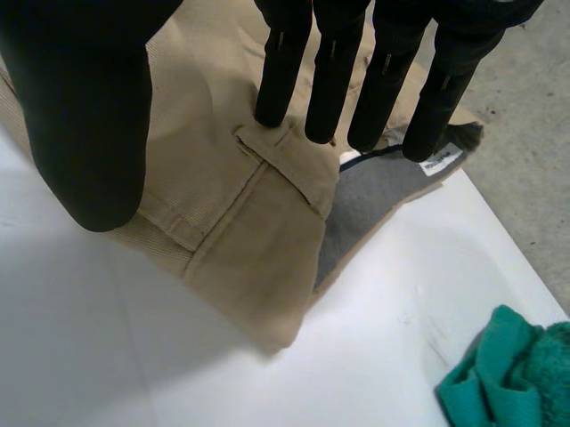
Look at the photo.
Please report the distance between the lens and pixel (500, 407). [cm]

roughly 15.2 cm

Need to know the nearer one: pixel (451, 80) or pixel (525, 68).

pixel (451, 80)

please estimate depth for pixel (83, 262)
[cm]

roughly 9.9 cm

Let me know the depth of pixel (403, 372). [cm]

roughly 16.4 cm

How far away from the viewer does pixel (388, 381) sit, in cm?

roughly 15.4 cm

